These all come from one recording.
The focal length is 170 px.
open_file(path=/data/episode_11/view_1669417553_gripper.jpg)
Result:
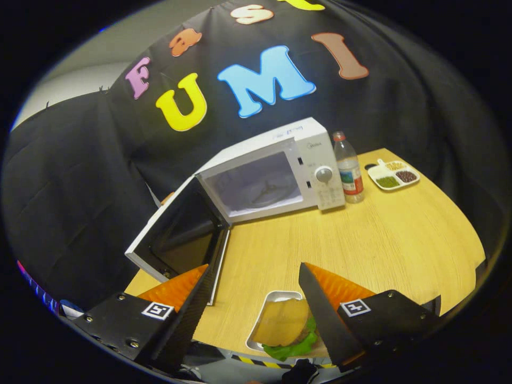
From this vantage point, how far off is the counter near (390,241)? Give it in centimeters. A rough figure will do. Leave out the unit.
27
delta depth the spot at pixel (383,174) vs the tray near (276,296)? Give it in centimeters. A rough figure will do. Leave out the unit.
19
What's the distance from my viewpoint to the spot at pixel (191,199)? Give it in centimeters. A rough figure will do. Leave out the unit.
44
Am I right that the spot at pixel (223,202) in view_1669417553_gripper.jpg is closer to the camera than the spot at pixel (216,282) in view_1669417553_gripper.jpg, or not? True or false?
False
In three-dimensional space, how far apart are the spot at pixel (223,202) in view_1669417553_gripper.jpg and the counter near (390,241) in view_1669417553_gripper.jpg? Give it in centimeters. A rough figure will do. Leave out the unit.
50
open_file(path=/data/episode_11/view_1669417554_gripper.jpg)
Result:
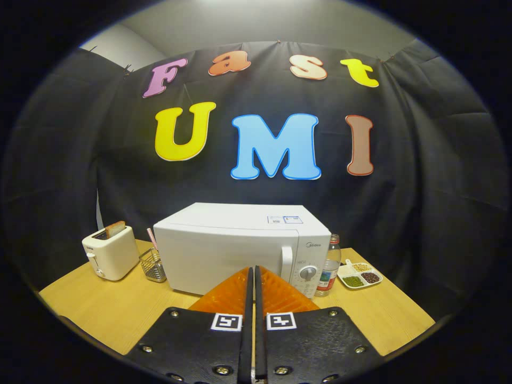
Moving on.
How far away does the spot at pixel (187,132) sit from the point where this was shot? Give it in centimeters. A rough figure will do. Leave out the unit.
70
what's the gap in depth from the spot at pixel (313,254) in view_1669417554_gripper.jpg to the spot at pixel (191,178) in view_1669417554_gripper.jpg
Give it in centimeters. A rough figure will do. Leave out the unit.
37
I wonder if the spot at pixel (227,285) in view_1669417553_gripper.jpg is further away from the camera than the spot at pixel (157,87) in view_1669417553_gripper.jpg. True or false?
False
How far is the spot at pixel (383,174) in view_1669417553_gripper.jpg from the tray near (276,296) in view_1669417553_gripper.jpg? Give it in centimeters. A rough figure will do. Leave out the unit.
51
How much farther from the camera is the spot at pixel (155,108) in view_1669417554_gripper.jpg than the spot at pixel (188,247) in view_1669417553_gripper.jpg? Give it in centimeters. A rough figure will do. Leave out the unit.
35
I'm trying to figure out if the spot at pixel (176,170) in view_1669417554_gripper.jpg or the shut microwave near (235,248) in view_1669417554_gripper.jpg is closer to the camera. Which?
shut microwave near (235,248) in view_1669417554_gripper.jpg
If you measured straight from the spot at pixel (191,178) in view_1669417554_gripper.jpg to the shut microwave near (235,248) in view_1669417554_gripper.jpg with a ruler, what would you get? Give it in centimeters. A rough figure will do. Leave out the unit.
48
